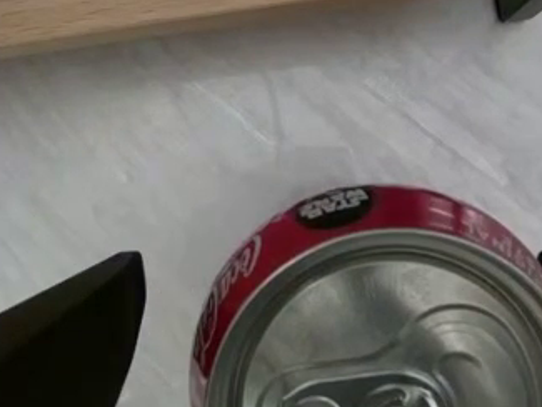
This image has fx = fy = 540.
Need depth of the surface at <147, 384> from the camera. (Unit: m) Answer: 0.208 m
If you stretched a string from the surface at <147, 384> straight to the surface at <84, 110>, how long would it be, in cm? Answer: 10.5 cm
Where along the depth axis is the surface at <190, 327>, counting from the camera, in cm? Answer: 20.5 cm
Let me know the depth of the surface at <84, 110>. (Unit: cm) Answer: 20.5 cm
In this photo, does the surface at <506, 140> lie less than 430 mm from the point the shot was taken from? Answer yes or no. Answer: yes
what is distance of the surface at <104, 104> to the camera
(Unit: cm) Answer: 20.4 cm
